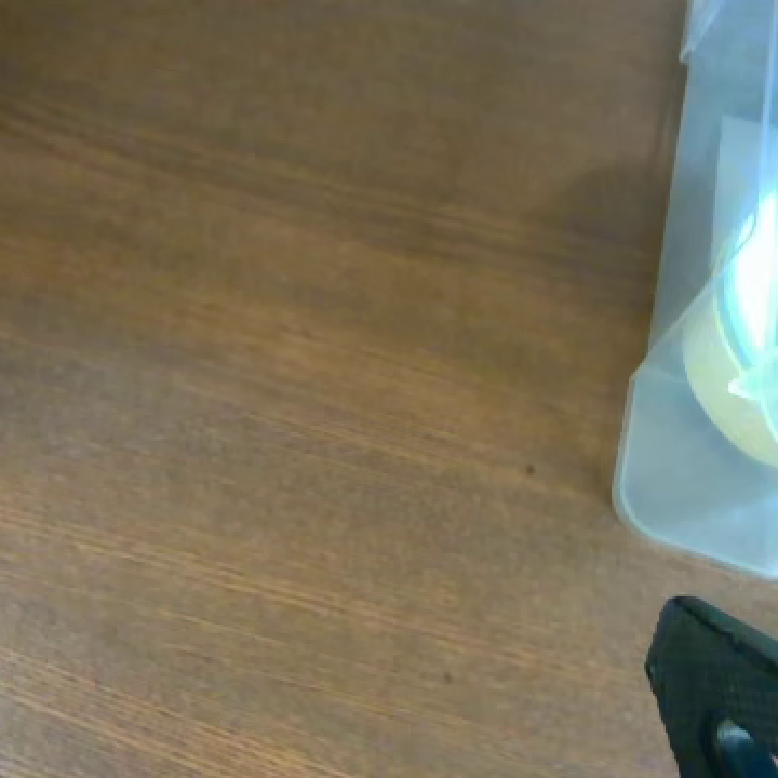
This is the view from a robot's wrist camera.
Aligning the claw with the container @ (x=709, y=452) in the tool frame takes 16.6 centimetres right and 8.5 centimetres down.
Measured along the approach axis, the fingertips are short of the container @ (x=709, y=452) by 19.0 centimetres.
